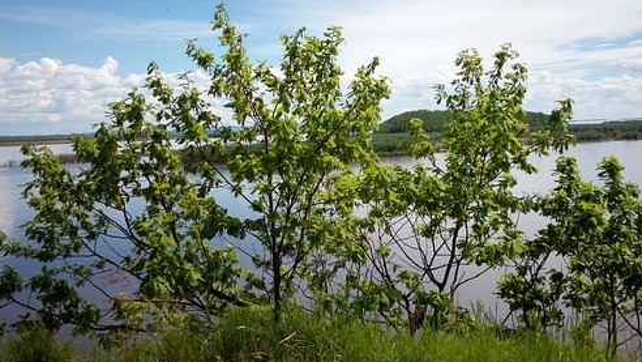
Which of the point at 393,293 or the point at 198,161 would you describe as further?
the point at 198,161

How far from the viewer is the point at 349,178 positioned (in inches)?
239

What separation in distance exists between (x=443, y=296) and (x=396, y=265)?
1.53 meters

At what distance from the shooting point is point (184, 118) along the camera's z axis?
5.91 meters

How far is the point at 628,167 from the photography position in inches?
1262

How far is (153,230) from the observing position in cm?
568

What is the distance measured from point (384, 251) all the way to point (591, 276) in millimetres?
2811

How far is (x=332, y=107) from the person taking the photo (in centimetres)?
541

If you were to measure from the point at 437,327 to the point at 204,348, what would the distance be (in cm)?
262

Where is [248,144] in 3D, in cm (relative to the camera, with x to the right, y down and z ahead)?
(-78, -39, 605)

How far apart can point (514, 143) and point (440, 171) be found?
3.27 ft

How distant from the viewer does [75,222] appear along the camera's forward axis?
277 inches

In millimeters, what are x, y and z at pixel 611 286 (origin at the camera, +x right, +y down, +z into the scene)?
(3866, 1407, 7124)

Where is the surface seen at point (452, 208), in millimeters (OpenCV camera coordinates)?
(1553, 324, 6456)

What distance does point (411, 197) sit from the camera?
5840 mm

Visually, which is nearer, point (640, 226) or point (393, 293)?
point (393, 293)

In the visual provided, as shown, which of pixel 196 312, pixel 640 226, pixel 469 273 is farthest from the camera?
pixel 469 273

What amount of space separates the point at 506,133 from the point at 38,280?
5530mm

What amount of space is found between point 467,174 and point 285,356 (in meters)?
3.70

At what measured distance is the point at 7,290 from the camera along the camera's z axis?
20.6ft

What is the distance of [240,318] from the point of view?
4570 millimetres

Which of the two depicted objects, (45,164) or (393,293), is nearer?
(393,293)

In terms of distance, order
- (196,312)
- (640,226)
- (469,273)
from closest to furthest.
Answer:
1. (196,312)
2. (640,226)
3. (469,273)
